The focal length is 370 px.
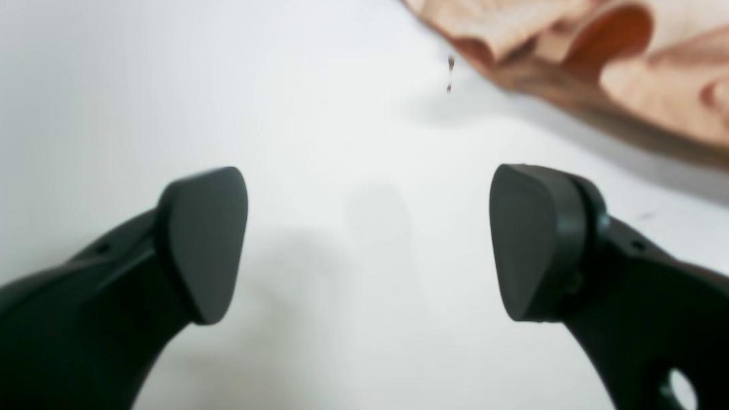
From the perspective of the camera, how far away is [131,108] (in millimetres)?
256

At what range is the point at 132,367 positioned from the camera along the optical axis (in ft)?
0.227

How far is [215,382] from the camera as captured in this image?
0.644ft

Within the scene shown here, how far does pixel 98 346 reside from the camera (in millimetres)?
62

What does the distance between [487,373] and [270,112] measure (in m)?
0.195

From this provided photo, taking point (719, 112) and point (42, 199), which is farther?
point (42, 199)

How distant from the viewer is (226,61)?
0.844 feet

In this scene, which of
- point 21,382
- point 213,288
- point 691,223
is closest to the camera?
point 21,382

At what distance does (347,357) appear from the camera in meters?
0.185

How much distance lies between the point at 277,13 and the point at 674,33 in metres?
0.232

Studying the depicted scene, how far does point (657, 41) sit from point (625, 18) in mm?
19

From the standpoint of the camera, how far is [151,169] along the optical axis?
242mm

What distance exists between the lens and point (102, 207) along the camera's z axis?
0.237 meters

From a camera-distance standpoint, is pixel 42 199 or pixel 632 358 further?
pixel 42 199

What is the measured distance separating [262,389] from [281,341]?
25mm

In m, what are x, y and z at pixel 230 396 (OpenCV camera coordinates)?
(-0.070, 0.101, 0.193)

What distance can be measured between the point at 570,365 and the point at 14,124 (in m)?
0.371

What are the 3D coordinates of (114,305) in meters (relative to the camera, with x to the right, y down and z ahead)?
(-0.044, 0.018, 0.065)

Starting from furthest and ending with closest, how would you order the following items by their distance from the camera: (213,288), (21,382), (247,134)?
(247,134) > (213,288) > (21,382)

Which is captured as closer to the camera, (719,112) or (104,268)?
(104,268)

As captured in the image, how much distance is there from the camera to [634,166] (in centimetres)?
18.1

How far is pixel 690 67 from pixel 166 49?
0.319 m

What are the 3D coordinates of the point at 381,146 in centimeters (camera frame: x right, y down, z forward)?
(1.0, -3.4, 21.4)
